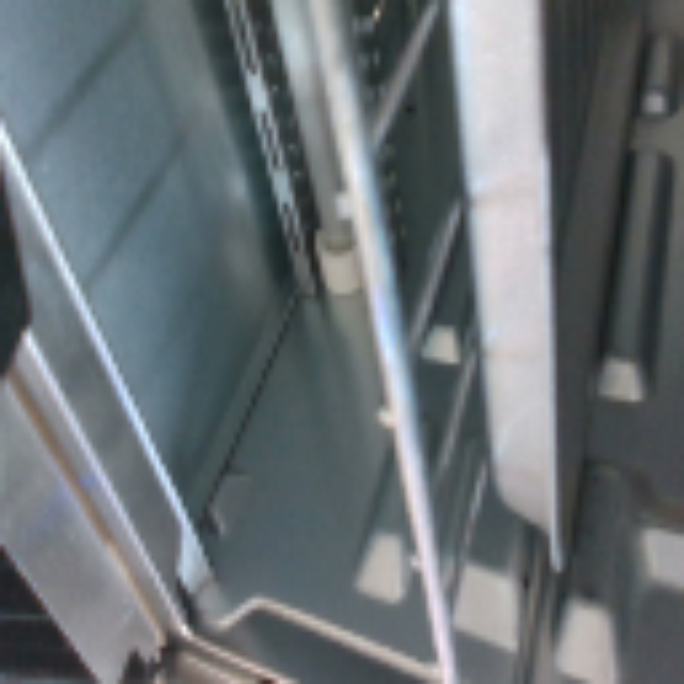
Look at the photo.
Of pixel (243, 339) and pixel (665, 606), the one in front from the camera's view is pixel (665, 606).
Measured from the camera, pixel (360, 408) is 6.9 in away.
The distance from the camera to pixel (398, 643) is 5.6 in.
In camera coordinates, pixel (211, 451) has a depth of 6.9 in.
From the viewpoint of this photo, pixel (317, 456) is 6.7 in away.
Pixel (269, 328) is at a depth of 7.7 in.
